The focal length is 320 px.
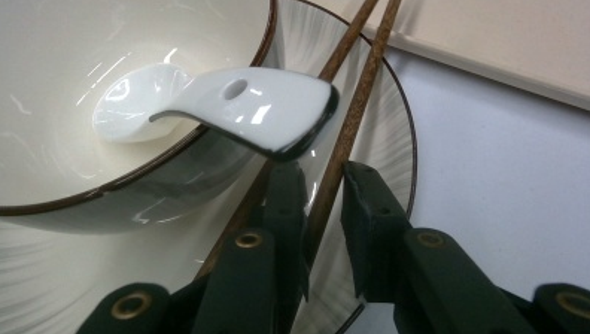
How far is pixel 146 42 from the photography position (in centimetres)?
14.0

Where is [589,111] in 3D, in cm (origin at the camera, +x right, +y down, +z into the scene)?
(13.4, -2.5, 14.9)

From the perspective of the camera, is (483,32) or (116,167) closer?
(116,167)

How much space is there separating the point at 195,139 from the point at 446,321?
0.197 feet

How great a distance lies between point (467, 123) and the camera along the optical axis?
15.2 cm

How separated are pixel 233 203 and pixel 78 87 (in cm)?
8.2

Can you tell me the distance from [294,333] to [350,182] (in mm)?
55

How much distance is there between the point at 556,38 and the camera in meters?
0.17

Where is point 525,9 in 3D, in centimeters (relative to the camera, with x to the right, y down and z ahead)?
(12.5, -8.5, 17.6)

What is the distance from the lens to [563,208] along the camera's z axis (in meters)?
0.13

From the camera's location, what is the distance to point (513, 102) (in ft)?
0.51

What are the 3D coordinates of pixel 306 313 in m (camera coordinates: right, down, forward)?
(0.004, 0.050, 0.110)

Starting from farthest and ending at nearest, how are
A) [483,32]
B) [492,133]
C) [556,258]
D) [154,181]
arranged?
[483,32] → [492,133] → [556,258] → [154,181]

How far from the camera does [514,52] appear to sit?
0.17 metres

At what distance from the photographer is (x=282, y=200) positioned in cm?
8.3

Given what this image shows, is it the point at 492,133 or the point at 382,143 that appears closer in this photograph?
the point at 382,143

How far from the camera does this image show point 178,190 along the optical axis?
8.3 cm

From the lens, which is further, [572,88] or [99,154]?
[572,88]

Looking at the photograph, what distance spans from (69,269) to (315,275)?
4.06 inches

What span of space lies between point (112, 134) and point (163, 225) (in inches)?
1.71

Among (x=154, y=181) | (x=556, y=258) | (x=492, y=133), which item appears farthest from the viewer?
(x=492, y=133)

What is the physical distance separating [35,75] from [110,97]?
0.088ft

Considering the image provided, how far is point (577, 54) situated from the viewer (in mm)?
160
